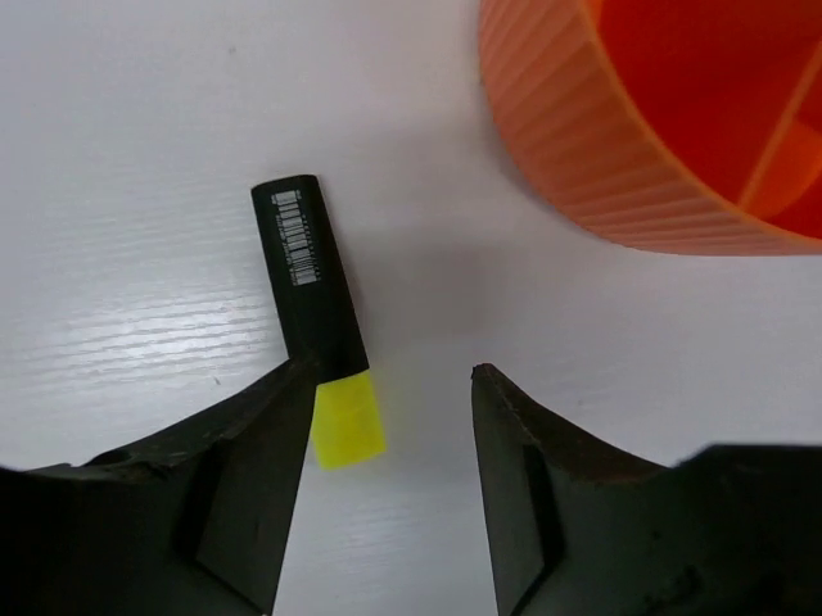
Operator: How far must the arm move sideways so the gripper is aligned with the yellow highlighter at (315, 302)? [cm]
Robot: 2.8 centimetres left, more or less.
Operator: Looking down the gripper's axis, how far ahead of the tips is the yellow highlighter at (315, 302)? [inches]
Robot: Still 1.3 inches.
